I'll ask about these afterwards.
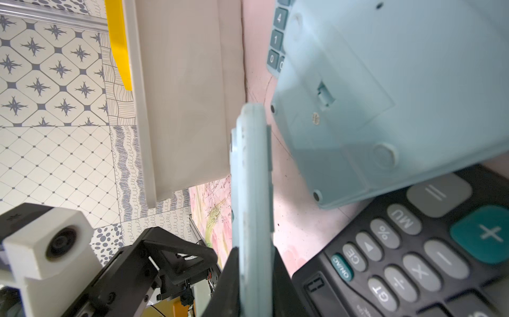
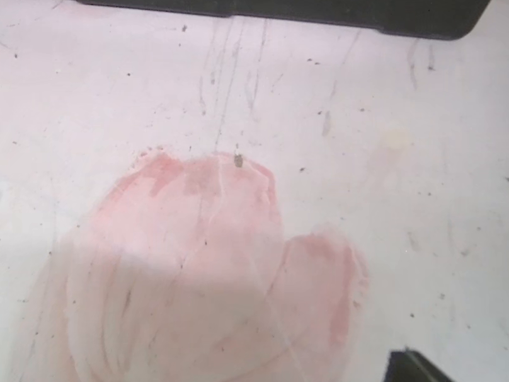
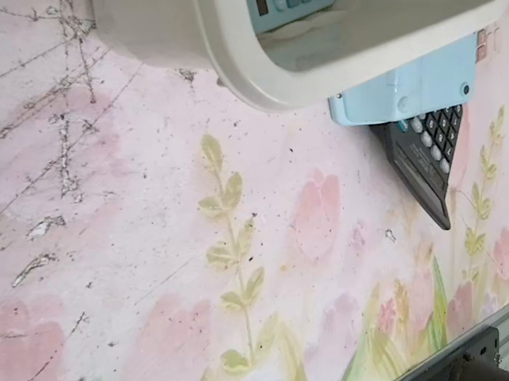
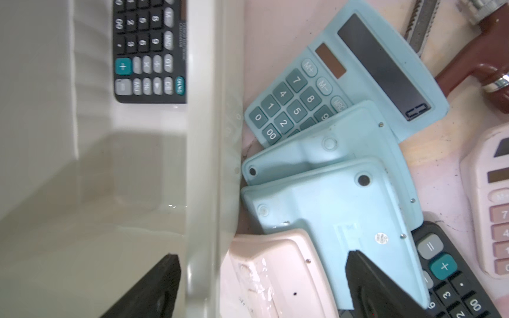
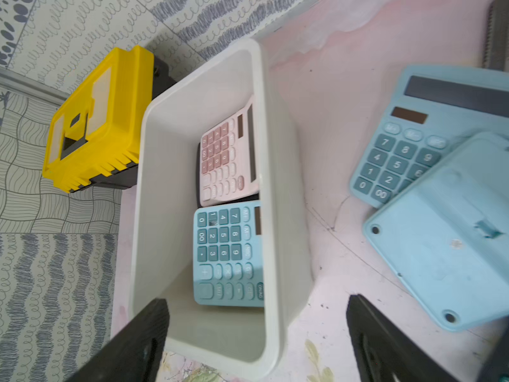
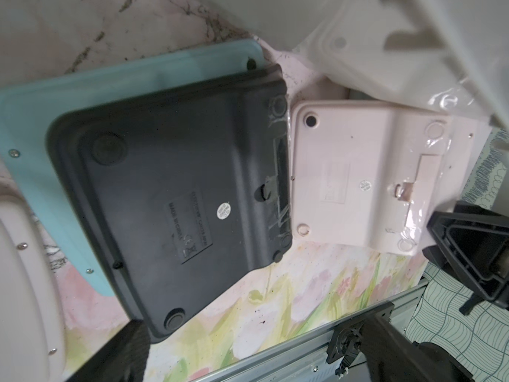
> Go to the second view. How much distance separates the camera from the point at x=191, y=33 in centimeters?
22.3cm
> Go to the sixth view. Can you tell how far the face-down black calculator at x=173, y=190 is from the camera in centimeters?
11.4cm
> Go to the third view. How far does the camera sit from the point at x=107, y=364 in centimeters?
29.9cm
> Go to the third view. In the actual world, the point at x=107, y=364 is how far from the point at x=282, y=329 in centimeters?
13.1cm
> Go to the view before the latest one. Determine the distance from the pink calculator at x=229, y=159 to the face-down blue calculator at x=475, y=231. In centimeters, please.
26.7cm
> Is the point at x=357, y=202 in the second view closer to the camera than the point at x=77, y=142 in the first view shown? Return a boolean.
true
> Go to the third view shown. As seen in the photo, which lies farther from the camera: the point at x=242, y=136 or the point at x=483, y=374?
the point at x=483, y=374
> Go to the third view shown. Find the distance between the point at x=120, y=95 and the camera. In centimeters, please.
28.2cm
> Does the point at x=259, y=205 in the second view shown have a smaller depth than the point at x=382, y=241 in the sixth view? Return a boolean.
true
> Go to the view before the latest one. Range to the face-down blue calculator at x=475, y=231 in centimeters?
18.1cm
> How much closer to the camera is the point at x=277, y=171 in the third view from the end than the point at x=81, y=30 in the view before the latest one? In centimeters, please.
22.3cm
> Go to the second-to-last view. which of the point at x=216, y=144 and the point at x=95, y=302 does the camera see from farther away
the point at x=95, y=302
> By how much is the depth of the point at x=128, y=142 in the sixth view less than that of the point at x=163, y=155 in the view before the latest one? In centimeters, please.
23.1cm
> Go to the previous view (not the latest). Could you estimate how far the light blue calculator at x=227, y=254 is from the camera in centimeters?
27.6cm
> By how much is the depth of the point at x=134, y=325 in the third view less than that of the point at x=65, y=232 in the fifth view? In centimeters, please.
25.3cm
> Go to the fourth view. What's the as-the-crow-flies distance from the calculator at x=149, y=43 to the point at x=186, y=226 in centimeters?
20.7cm
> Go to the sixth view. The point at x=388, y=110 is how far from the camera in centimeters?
17.9cm
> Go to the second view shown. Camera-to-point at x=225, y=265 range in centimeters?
16.9cm
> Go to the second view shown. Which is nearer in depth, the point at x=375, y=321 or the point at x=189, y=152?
the point at x=375, y=321
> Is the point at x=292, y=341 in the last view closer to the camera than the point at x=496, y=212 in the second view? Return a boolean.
false
